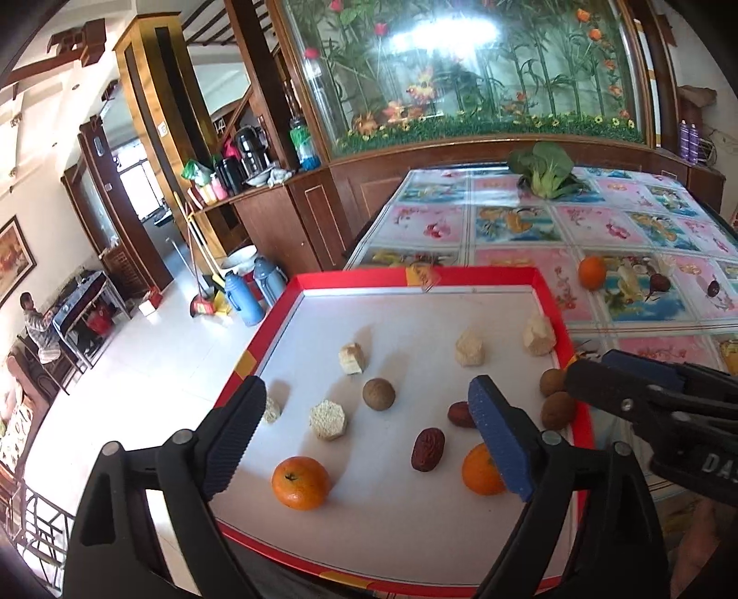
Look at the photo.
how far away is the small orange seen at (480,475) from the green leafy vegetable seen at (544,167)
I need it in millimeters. 475 millimeters
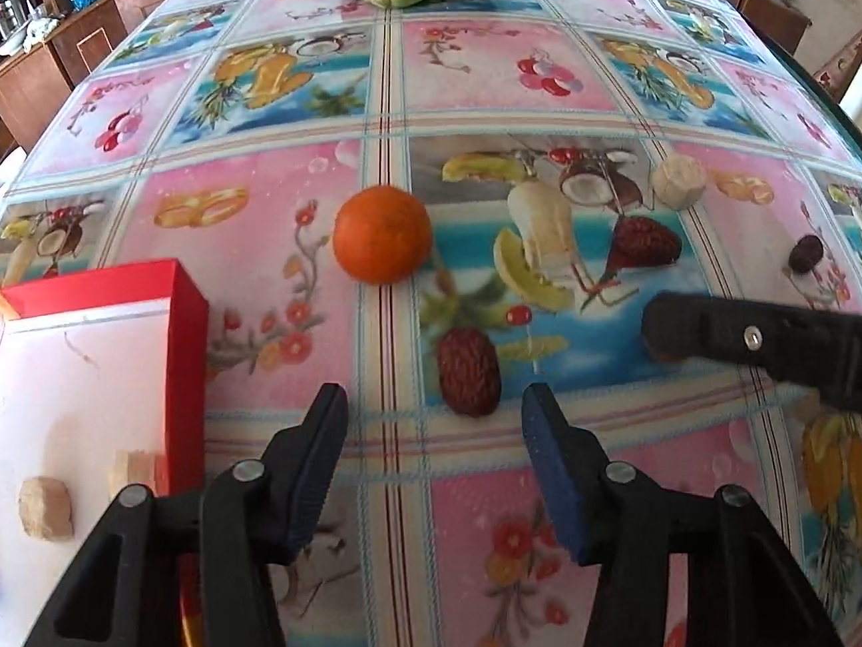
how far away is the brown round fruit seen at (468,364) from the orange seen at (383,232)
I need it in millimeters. 47 millimeters
